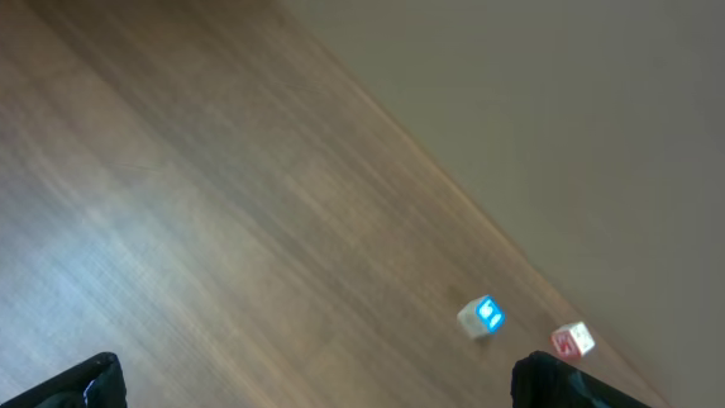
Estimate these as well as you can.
Suppose you drive the end effector forward by 10 centimeters. Would you still come up short of the blue-faced cube at pixel 481,317? Reply YES or NO.
Answer: YES.
How far does the blue-faced cube at pixel 481,317 sit to either side of the jaws (centimetres)? Tell me briefly.
Answer: 16.4 centimeters right or so.
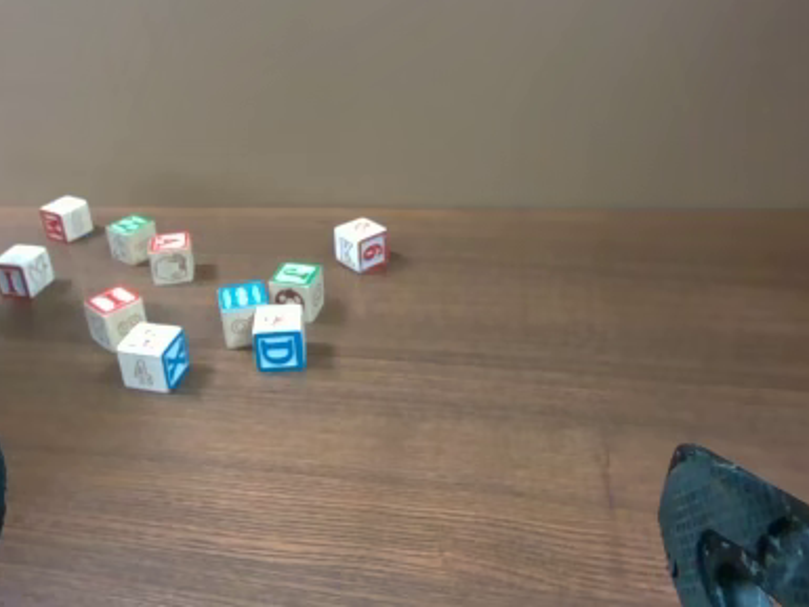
Suppose you drive the end effector forward by 50 centimeters. Would you still come up short of the red-faced cube at pixel 114,309? Reply YES or NO.
Answer: NO.
How far does the blue-faced cube at pixel 278,322 sit to either side of the jaws (centimetres)? Tell me briefly.
Answer: 3.6 centimeters left or so.
